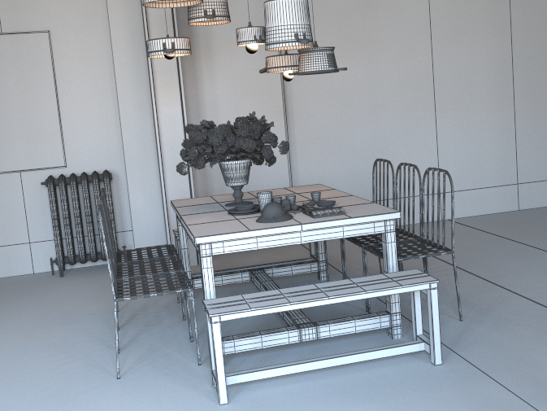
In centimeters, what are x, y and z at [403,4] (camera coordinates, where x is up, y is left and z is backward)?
(220, -142, -779)

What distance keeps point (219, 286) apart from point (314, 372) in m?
2.21

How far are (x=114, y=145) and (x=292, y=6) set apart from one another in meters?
3.47

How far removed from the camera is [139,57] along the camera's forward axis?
7.11 meters

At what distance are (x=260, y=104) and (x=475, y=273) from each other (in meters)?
2.90

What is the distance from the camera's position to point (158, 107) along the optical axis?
22.2 ft

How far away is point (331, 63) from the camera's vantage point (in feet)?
15.8

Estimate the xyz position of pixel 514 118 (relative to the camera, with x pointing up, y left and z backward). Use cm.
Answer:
(101, -279, -824)

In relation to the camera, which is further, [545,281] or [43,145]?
[43,145]

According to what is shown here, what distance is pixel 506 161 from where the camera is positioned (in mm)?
8284

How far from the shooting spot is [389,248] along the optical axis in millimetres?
4342

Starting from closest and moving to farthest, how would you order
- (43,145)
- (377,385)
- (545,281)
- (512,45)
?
(377,385) → (545,281) → (43,145) → (512,45)

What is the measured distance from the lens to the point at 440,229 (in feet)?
25.1

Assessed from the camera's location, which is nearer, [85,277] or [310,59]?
[310,59]

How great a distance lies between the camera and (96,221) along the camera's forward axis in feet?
24.2

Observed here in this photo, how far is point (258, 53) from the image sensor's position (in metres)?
7.35

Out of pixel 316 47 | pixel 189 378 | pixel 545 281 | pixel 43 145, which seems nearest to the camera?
pixel 189 378

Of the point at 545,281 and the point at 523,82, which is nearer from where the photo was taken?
the point at 545,281

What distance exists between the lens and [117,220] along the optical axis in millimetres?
7429

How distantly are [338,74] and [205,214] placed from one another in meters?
3.42

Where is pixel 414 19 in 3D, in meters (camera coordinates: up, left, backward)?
(2.04, -1.56, -7.84)

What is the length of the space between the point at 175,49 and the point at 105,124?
2.28 metres

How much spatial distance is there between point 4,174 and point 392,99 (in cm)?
409
